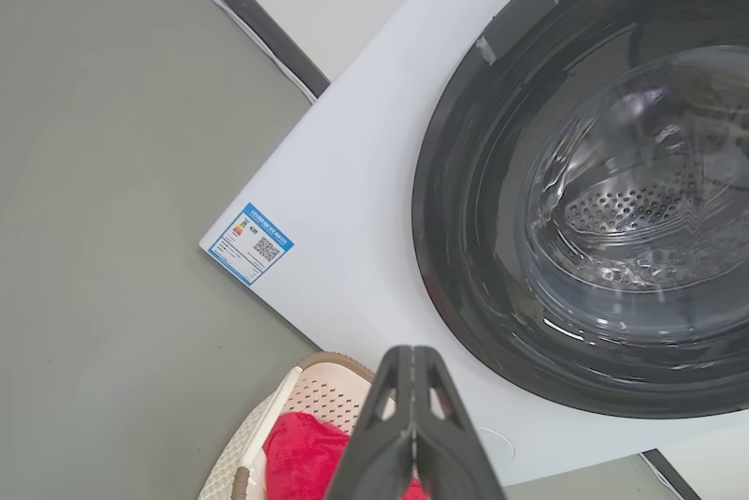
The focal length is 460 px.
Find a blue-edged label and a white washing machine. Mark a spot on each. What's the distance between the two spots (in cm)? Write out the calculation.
Blue-edged label: pixel (252, 242), depth ≈ 56.0 cm
White washing machine: pixel (639, 182), depth ≈ 44.6 cm
Offset across the image ≈ 42.4 cm
Depth offset = 56.0 − 44.6 = 11.4 cm
Straight-line distance = √(offset across the image² + depth offset²) = √(42.4² + 11.4²) = 43.9 cm
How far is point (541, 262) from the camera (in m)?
0.507
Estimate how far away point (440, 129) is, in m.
0.399
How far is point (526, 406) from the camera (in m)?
0.624
